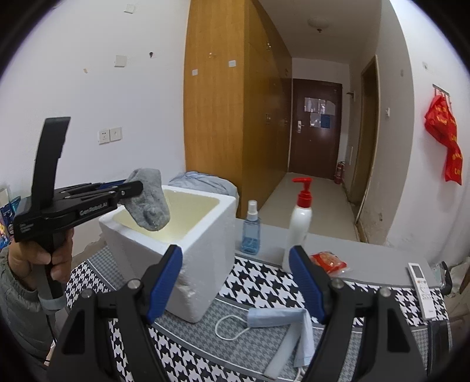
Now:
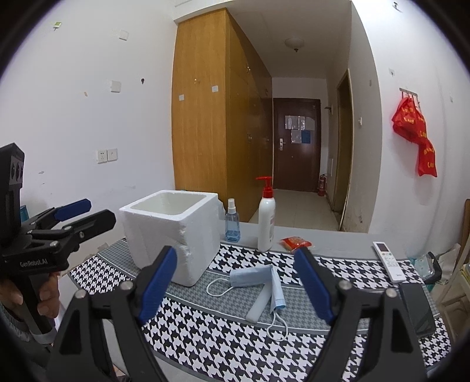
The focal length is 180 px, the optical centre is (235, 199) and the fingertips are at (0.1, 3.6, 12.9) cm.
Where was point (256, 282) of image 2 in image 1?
[280, 324]
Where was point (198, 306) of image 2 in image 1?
[204, 353]
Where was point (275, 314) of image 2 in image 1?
[300, 370]
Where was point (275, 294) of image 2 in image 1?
[305, 349]
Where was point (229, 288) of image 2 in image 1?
[244, 329]
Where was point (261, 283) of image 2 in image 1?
[286, 324]
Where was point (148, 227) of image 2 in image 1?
[134, 250]
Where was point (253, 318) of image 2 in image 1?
[273, 373]
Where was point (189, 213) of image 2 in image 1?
[197, 235]
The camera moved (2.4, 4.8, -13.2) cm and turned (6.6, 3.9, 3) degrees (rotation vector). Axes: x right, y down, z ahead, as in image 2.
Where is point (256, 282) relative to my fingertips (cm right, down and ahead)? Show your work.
Same point in image 1: (280, 324)
Lens distortion: too large to triangulate
Estimated depth ≈ 34.0 cm
Right of the camera ≈ 4.3 cm
Down from the camera ≈ 16.9 cm
Offset = (right, down, depth) - fingertips = (4.3, 16.9, 34.0) - (0.1, 3.6, 12.9) = (4.2, 13.3, 21.1) cm
Would the fingertips close on that exact spot? no
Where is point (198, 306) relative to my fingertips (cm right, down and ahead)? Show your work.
Same point in image 1: (204, 353)
Lens distortion: too large to triangulate
Estimated depth ≈ 29.3 cm
Right of the camera ≈ -6.9 cm
Down from the camera ≈ 20.3 cm
Offset = (right, down, depth) - fingertips = (-6.9, 20.3, 29.3) - (0.1, 3.6, 12.9) = (-7.0, 16.7, 16.4) cm
Would the fingertips close on that exact spot? no
